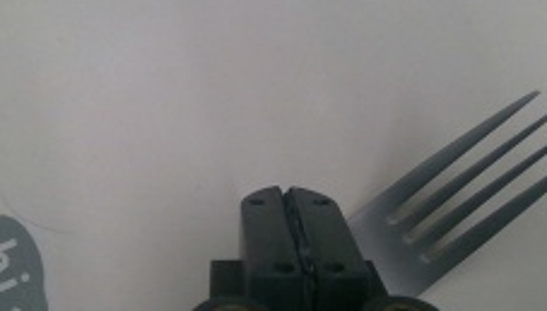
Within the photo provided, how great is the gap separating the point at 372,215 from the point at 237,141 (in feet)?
0.13

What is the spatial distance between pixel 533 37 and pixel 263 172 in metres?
0.08

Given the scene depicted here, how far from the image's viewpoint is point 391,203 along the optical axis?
0.13 meters

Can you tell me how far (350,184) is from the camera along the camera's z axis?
5.23 inches

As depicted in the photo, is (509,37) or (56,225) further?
(509,37)

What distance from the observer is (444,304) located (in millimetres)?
128

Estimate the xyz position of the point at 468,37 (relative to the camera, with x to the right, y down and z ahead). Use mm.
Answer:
(52, -31, 147)

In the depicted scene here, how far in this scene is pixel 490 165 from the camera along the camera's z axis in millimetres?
138

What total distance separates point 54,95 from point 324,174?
7.1 centimetres

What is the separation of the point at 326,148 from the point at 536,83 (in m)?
0.06

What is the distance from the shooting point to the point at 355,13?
14.5 centimetres

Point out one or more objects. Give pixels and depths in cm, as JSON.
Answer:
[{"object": "fork", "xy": [396, 242], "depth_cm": 12.5}]

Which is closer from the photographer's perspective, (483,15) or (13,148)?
(13,148)

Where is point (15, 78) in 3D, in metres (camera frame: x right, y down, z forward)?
(-0.065, -0.020, 0.130)

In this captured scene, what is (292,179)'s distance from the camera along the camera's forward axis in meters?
0.13

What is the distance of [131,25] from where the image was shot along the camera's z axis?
13.7cm

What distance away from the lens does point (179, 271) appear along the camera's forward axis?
123mm
